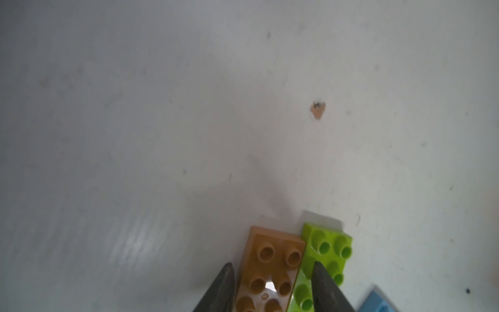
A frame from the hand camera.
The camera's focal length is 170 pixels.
**what in-plane offset gets the end effector aligned with the brown brick at 269,259 in the wrist cam view**
right 0.4 centimeters, then up 0.3 centimeters

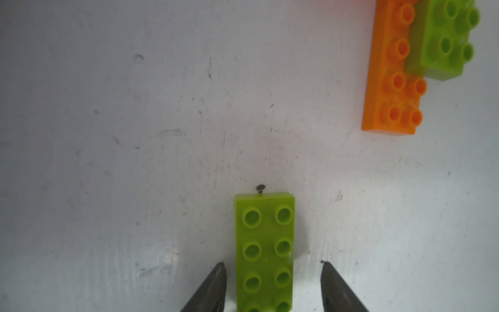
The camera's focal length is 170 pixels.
**what in-plane offset gets the end effector aligned with the loose lime green brick at 264,251 in the wrist cam view**
right 0.1 centimeters, then up 1.4 centimeters

